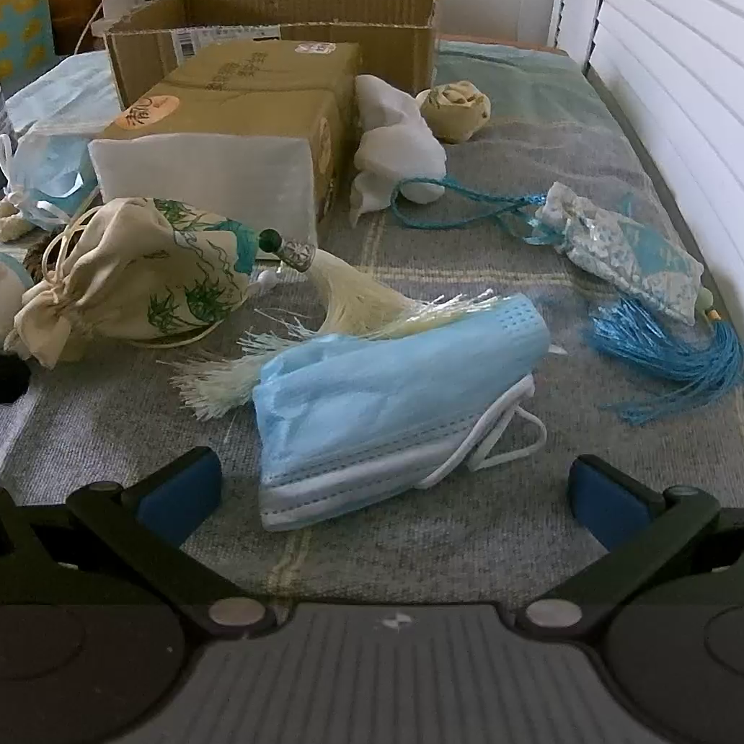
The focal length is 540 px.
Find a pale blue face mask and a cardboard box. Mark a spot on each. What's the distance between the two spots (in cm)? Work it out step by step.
Pale blue face mask: pixel (361, 422), depth ≈ 13.4 cm
Cardboard box: pixel (148, 50), depth ≈ 29.1 cm
Difference in the image plane ≈ 25.8 cm
Depth difference = 29.1 - 13.4 = 15.7 cm
Total distance = √(difference in the image plane² + depth difference²) = √(25.8² + 15.7²) = 30.2 cm
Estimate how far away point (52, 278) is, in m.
0.15
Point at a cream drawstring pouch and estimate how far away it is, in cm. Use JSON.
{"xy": [156, 272], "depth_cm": 15.8}
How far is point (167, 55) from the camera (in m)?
0.29
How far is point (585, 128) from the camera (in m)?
0.31
